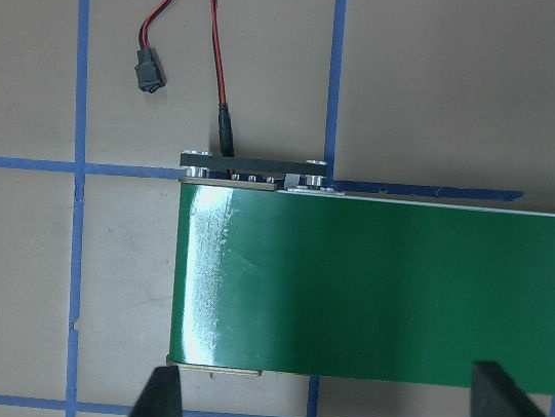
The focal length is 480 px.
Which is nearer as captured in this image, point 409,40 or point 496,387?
point 496,387

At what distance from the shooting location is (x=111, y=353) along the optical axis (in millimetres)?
491

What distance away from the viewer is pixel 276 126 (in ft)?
1.500

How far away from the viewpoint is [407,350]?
15.32 inches

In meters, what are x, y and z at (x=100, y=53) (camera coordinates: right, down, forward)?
(-0.167, -0.146, 0.454)

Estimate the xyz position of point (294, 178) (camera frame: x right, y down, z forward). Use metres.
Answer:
(0.015, -0.026, 0.407)

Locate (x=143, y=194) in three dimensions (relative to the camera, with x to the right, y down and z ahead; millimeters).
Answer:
(-131, -14, 470)

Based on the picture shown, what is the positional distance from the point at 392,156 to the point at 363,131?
0.036 meters

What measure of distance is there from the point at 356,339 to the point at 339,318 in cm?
2.2

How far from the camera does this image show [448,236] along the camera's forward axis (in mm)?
377

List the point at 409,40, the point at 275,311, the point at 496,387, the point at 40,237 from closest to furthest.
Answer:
the point at 496,387 < the point at 275,311 < the point at 409,40 < the point at 40,237

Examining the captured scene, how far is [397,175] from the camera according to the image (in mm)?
459

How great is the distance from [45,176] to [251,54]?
0.232 meters

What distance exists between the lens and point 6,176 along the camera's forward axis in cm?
47.3

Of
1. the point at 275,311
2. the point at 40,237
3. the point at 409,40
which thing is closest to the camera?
the point at 275,311

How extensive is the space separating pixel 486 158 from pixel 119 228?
1.189 feet

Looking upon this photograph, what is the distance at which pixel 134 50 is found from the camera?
453 millimetres

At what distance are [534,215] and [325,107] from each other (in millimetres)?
204

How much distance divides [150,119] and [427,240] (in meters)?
0.277

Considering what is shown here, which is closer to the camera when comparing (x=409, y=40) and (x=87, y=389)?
(x=409, y=40)

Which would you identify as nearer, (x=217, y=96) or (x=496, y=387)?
(x=496, y=387)

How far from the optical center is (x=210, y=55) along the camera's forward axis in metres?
0.451

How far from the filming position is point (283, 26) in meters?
0.444
